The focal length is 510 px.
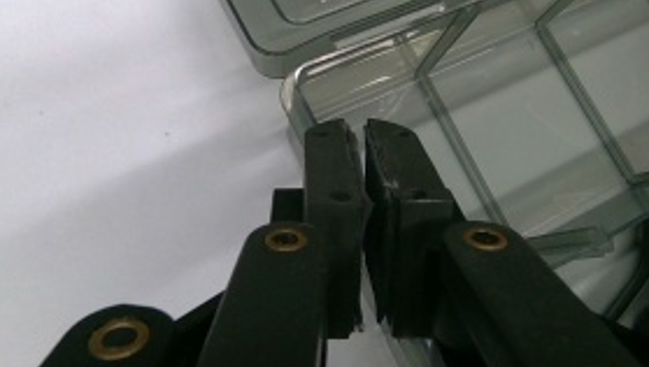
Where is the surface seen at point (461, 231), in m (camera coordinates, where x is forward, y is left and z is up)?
(0.078, -0.021, -0.007)

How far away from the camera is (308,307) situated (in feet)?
0.207

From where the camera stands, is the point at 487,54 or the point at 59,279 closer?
the point at 59,279

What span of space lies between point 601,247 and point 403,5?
0.095m

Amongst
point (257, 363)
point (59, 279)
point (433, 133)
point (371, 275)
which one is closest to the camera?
point (257, 363)

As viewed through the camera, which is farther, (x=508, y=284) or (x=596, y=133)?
(x=596, y=133)

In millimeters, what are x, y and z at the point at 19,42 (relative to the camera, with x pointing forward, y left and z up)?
(145, 89, 41)

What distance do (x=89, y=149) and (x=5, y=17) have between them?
0.049 meters

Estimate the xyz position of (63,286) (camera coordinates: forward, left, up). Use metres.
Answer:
(0.134, 0.069, -0.027)

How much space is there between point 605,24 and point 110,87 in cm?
16.6

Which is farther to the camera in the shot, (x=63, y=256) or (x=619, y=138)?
(x=619, y=138)

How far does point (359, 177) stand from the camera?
0.092m

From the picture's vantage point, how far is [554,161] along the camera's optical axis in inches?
6.34

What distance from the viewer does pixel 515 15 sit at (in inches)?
6.31

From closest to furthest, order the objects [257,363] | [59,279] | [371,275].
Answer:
[257,363]
[371,275]
[59,279]

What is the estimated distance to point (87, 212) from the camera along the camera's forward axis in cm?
13.9

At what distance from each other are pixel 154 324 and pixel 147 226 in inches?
3.24

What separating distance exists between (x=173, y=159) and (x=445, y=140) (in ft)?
0.269

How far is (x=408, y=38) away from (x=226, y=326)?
0.091 metres

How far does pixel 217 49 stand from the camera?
0.154m

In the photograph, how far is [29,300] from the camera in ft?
0.433

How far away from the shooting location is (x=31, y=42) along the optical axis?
5.74 inches

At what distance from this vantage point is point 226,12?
141 mm
